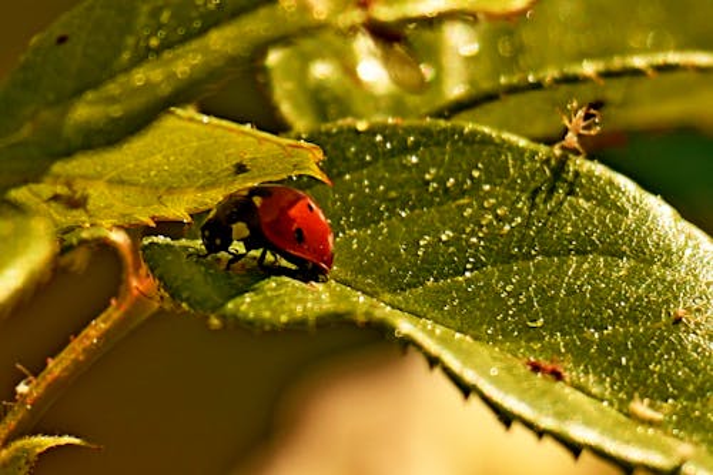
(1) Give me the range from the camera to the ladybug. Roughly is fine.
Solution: 4 inches
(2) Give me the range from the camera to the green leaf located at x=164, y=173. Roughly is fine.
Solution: 3 inches
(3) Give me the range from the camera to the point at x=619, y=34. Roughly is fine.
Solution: 5 inches
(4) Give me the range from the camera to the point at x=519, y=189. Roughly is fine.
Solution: 4 inches
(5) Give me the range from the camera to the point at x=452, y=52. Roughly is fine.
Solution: 5 inches
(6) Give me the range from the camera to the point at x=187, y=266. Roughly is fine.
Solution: 4 inches
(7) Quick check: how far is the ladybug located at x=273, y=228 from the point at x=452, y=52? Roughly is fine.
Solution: 1 inch
